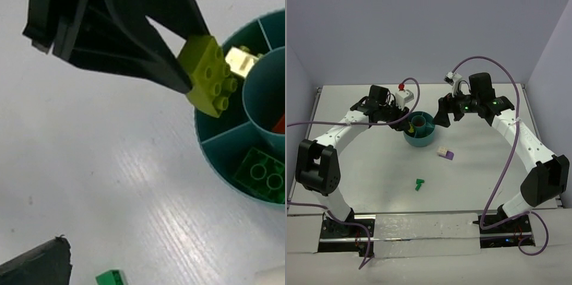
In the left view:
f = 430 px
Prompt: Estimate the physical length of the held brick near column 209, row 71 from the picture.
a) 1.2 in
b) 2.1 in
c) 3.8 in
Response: b

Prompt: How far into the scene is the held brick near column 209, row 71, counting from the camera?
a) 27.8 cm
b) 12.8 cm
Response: a

